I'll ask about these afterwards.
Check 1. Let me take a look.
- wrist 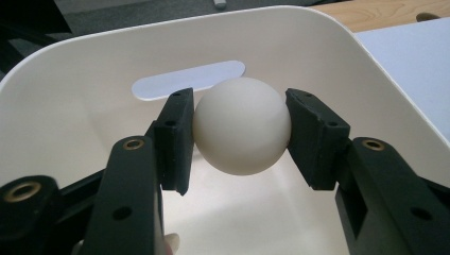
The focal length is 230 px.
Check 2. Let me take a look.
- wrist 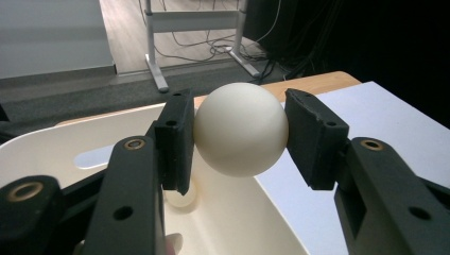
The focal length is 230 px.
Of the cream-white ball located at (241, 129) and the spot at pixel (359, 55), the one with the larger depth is the spot at pixel (359, 55).
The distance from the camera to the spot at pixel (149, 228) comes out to 4.9 cm.
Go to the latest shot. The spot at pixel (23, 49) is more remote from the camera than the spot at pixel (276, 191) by 105.0 cm.
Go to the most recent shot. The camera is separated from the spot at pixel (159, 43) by 219.1 cm.
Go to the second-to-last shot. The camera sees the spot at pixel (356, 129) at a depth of 13.8 cm.
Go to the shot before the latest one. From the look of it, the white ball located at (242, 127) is 9.4 cm from the camera.
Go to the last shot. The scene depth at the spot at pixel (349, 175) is 7.7 cm.
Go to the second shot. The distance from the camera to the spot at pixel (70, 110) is 138.2 cm.
